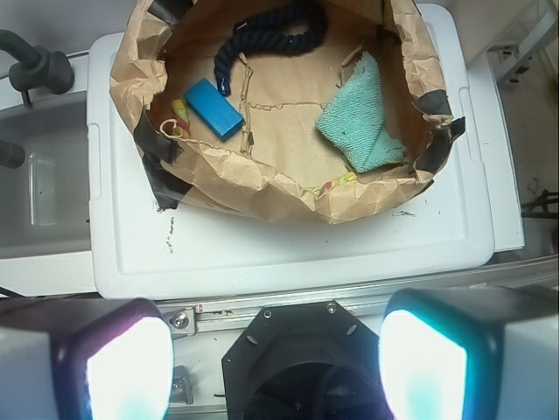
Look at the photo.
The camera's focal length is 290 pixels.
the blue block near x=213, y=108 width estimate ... 3.1 centimeters.
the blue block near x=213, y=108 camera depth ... 29.2 centimeters.
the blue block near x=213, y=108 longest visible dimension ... 6.6 centimeters.
